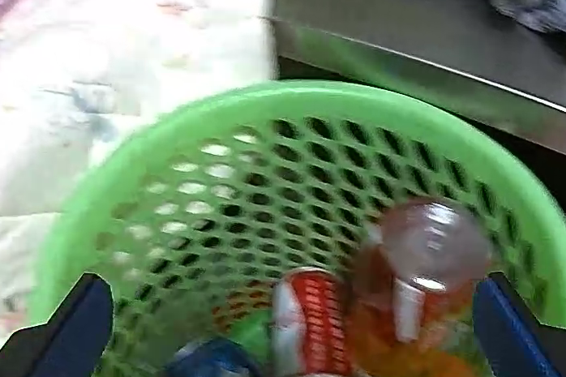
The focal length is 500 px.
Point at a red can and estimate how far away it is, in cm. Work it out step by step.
Position in the image: (310, 352)
Edge pixels: (270, 350), (345, 337)
Apparent span = sqrt((345 - 270)**2 + (350 - 337)**2) = 76 px
Real span ~ 5.6 cm
Distance from the camera = focal length * real span / apparent span = 500 * 5.6 / 76 = 36.8 cm
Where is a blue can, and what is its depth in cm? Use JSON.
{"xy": [216, 363], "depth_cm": 30.0}
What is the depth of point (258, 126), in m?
0.316
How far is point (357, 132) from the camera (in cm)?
31.7
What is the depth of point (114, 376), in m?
0.246
